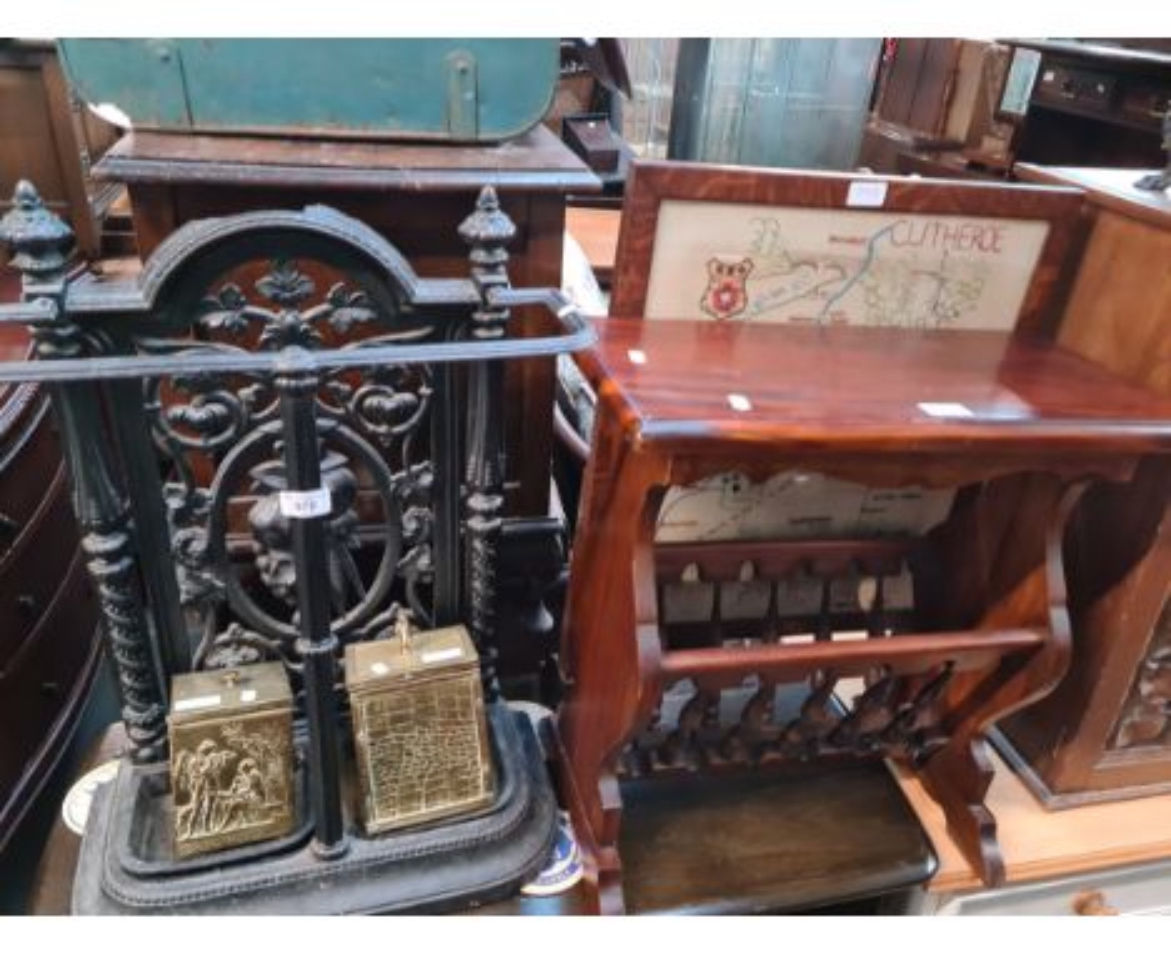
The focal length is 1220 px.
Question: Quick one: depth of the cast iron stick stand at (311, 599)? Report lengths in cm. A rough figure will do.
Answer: 105 centimeters.

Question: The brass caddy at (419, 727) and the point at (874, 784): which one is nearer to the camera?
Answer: The brass caddy at (419, 727).

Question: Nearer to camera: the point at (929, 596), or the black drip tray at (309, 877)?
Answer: The black drip tray at (309, 877).

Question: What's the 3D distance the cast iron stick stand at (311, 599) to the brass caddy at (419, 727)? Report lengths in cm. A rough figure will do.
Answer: 18 centimeters.

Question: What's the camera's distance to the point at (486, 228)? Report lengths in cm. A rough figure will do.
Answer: 102 centimeters.

